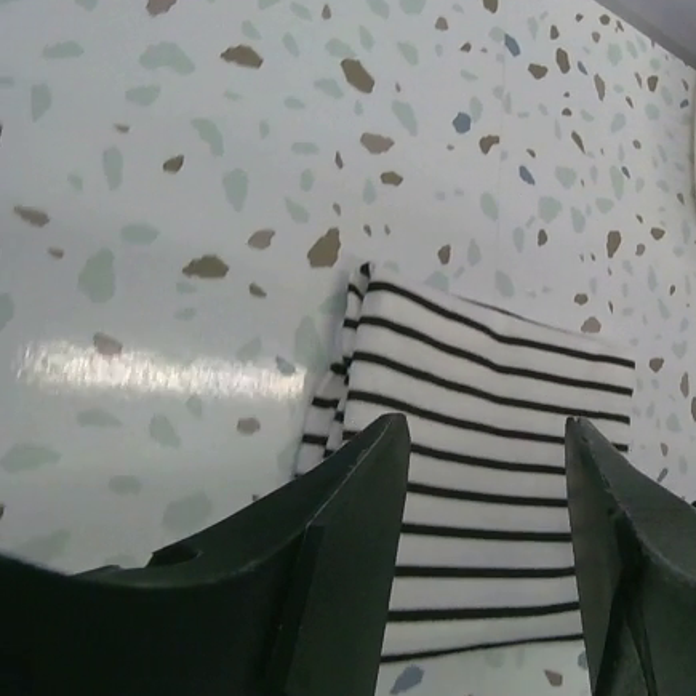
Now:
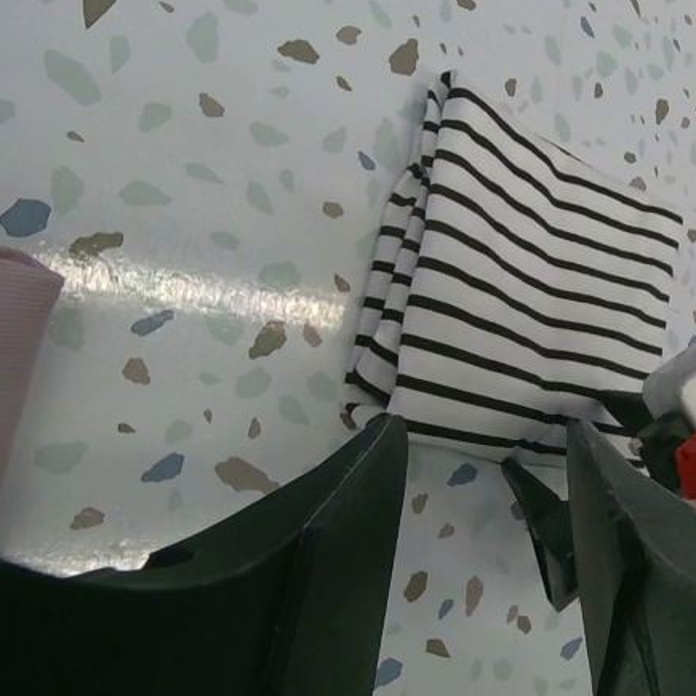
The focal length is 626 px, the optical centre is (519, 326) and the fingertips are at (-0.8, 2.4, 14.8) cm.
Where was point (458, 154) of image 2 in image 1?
[376, 353]
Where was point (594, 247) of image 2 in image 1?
[542, 409]
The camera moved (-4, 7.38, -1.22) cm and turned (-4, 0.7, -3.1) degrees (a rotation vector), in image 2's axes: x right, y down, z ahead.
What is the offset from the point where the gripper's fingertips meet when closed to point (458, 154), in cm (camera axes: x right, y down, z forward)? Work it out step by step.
Match in image 1: (376, 353)
Lens distortion: small
Without the rotation = (376, 353) rotated by (4, -0.7, 3.1) degrees = (368, 301)
Parallax in y = 301 − 154 = 147 px
Pixels from centre = 301 − 326 = -25 px
Depth = (focal length × move down − pixels from centre × move ahead) ÷ parallax = (626 × 7.38 − (-25) × (-1.22)) ÷ 147 = (4619.88 − 30.5) ÷ 147 = 4589.38 ÷ 147 = 31.2 cm
Right of the camera = (x − centre x) × depth ÷ focal length = (458 − 519) × 31.2 ÷ 626 = -3.0 cm
Down from the camera = (y − centre y) × depth ÷ focal length = (154 − 326) × 31.2 ÷ 626 = -8.6 cm
From the fingertips = (right, down, depth) − fingertips = (-3.0, -8.6, 31.2) − (-0.8, 2.4, 14.8) = (-2.2, -11.0, 16.4) cm
Would the fingertips close on that exact spot? no
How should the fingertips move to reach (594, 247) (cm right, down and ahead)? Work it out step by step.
Match in image 1: (542, 409)
Lens distortion: small
Without the rotation = (542, 409) rotated by (4, -0.7, 3.1) degrees = (531, 366)
Parallax in y = 366 − 247 = 119 px
Pixels from centre = 366 − 326 = 40 px
Depth = (focal length × move down − pixels from centre × move ahead) ÷ parallax = (626 × 7.38 − 40 × (-1.22)) ÷ 119 = (4619.88 − (-48.8)) ÷ 119 = 4668.68 ÷ 119 = 39.2 cm
Right of the camera = (x − centre x) × depth ÷ focal length = (594 − 519) × 39.2 ÷ 626 = 4.7 cm
Down from the camera = (y − centre y) × depth ÷ focal length = (247 − 326) × 39.2 ÷ 626 = -4.9 cm
From the fingertips = (right, down, depth) − fingertips = (4.7, -4.9, 39.2) − (-0.8, 2.4, 14.8) = (5.5, -7.3, 24.4) cm
Would the fingertips close on that exact spot? no
